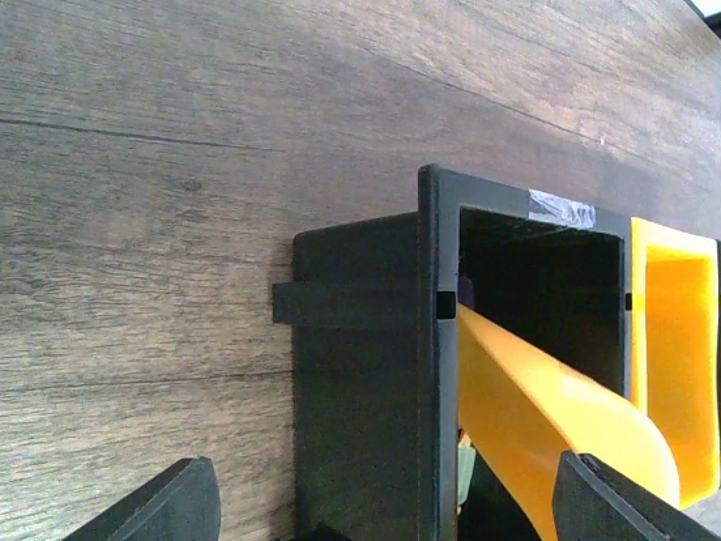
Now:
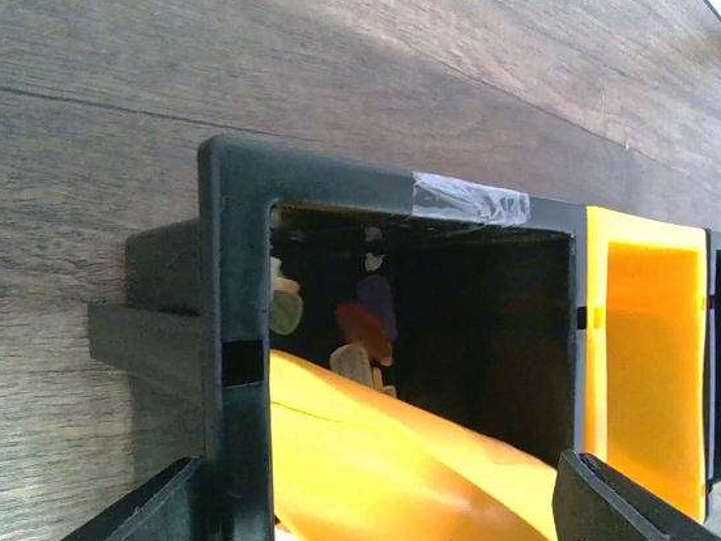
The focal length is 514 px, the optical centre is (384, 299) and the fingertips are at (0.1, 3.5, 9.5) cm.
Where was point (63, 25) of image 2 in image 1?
[9, 48]
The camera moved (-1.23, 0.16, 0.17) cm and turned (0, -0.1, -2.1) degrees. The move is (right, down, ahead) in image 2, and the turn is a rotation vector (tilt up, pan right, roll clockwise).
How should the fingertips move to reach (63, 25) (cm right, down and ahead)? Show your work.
In image 1: (9, 48)
Lens distortion: small
Corrected for the turn = (9, 48) rotated by (0, 0.1, 2.1) degrees = (20, 35)
Disparity in x = 20 - 63 = -43 px
Pixels from centre = 20 - 384 = -364 px
Depth = (focal length * move right - pixels from centre * move ahead) / disparity = (514 * (-1.23) - (-364) * 0.17) / (-43) = (-632.22 - (-61.88)) / (-43) = -570.34 / (-43) = 13.3 cm
Right of the camera = (x - centre x) * depth / focal length = (63 - 384) * 13.3 / 514 = -8.3 cm
Down from the camera = (y - centre y) * depth / focal length = (25 - 299) * 13.3 / 514 = -7.1 cm
Offset = (right, down, depth) - fingertips = (-8.3, -7.1, 13.3) - (0.1, 3.5, 9.5) = (-8.4, -10.6, 3.8) cm
Is that point where the fingertips would close? no
